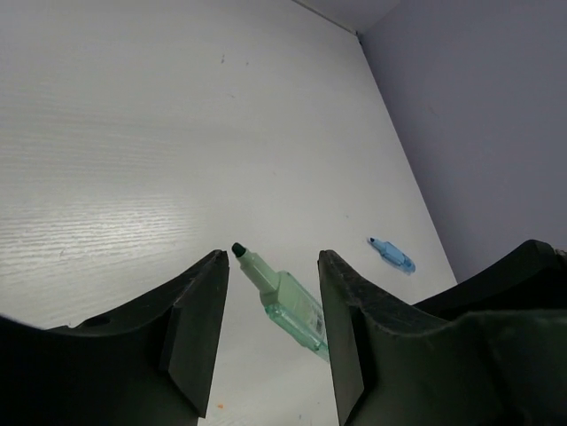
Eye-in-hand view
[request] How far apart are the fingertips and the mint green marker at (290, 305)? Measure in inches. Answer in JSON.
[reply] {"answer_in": 1.4}
